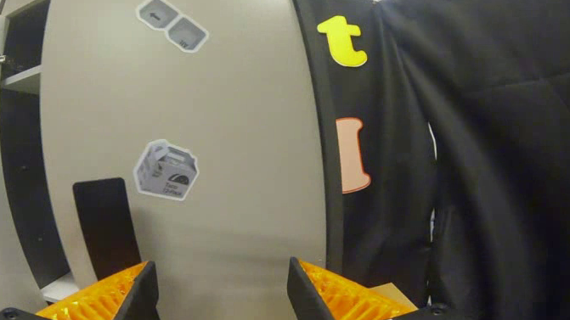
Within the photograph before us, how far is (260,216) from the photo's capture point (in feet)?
0.883

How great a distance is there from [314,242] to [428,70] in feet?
3.154

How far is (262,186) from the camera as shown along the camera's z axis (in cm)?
26.8

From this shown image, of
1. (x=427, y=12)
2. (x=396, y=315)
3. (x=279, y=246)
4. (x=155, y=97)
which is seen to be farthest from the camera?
(x=427, y=12)

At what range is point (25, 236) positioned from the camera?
0.943 feet

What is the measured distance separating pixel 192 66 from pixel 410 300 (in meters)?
1.243

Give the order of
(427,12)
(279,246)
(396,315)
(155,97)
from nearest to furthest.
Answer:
(396,315) < (155,97) < (279,246) < (427,12)

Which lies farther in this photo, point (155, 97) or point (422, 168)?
point (422, 168)

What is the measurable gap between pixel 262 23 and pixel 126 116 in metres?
0.181

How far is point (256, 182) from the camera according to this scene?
0.872 feet

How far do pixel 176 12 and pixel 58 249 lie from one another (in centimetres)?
54.0

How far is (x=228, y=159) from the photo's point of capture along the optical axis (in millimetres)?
257

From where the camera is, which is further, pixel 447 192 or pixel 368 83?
pixel 368 83

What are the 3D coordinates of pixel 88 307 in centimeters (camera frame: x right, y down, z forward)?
(-7.7, 7.4, 7.5)

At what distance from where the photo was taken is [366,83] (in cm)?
106.3

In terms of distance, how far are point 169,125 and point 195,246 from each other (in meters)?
0.143

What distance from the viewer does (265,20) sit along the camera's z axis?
25.7 centimetres

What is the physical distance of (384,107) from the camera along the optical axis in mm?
1083

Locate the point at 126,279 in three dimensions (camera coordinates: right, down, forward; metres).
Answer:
(-0.078, 0.073, 0.111)

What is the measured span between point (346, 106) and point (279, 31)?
809 mm

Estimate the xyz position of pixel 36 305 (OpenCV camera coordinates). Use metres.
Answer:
(-0.404, 0.307, 0.249)

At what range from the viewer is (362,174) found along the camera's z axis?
1044 millimetres

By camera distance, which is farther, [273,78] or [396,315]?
[273,78]
